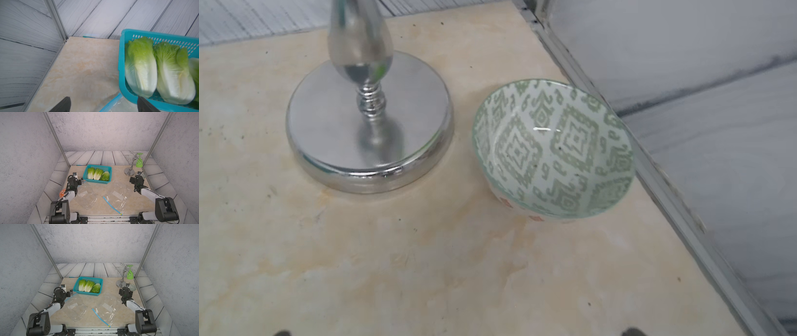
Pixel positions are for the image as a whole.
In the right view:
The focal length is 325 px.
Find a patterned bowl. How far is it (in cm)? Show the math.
Pixel: (554, 150)
Opposite edges: (472, 128), (635, 171)
Apparent size = sqrt((635 - 472)**2 + (171 - 128)**2) = 169 px
Real size ~ 11.6 cm
Depth = focal length * real size / apparent size = 325 * 11.6 / 169 = 22.3 cm
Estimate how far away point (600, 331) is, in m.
0.209
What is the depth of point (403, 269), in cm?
21.8
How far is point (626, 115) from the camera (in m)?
0.349
